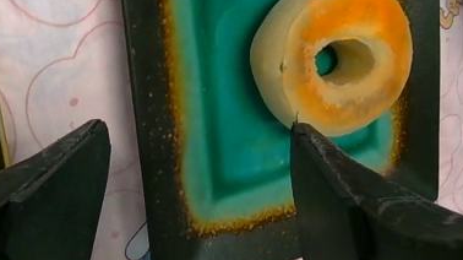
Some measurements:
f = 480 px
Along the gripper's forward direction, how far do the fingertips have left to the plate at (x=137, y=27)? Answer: 7.2 cm
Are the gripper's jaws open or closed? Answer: Open
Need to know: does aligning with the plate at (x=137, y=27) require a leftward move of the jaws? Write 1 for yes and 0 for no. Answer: 1
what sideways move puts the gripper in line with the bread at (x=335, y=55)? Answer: right 7.3 cm
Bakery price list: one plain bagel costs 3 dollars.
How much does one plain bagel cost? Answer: One plain bagel costs 3 dollars.
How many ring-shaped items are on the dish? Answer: Just one
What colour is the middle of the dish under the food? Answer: The middle of the dish is teal green.
